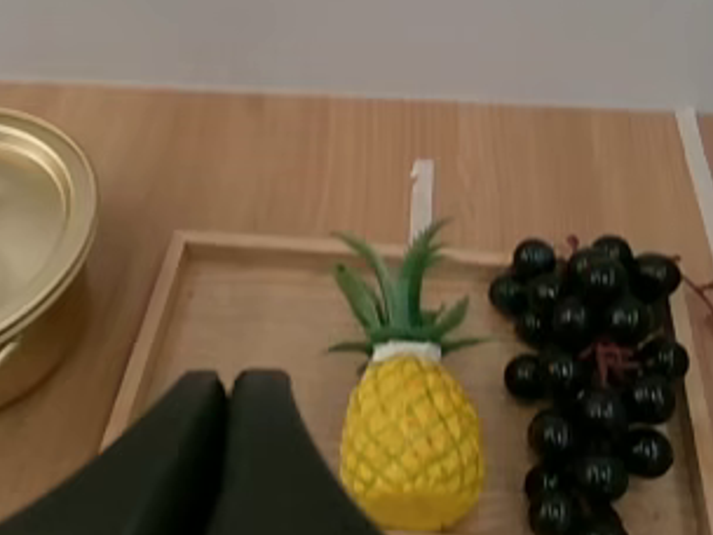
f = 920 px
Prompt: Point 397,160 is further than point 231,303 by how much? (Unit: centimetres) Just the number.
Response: 8.1

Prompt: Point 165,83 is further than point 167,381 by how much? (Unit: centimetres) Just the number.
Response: 15.7

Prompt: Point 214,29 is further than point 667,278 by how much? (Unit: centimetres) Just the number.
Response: 14.1

